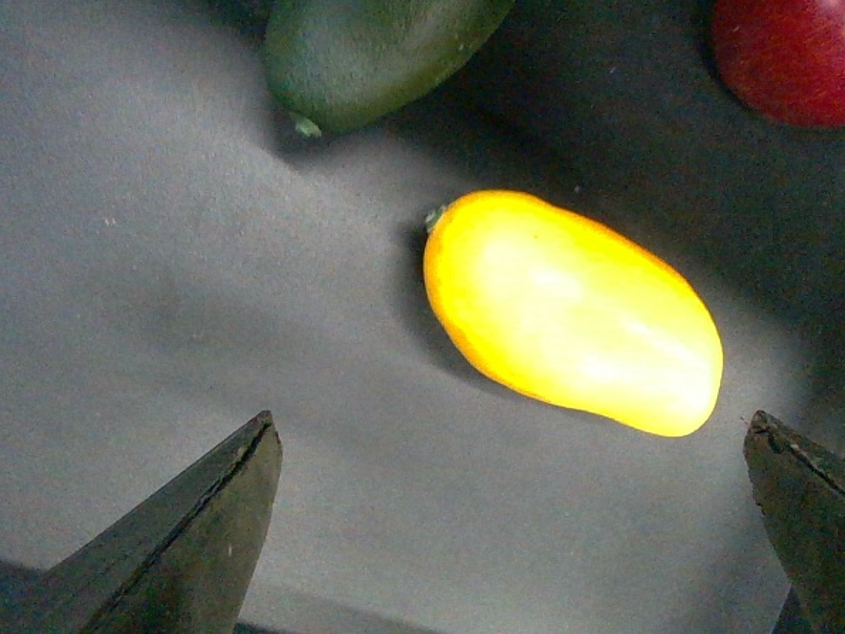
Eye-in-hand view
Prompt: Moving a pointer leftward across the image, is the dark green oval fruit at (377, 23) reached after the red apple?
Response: yes

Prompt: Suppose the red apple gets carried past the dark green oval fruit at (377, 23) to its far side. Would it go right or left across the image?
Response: left

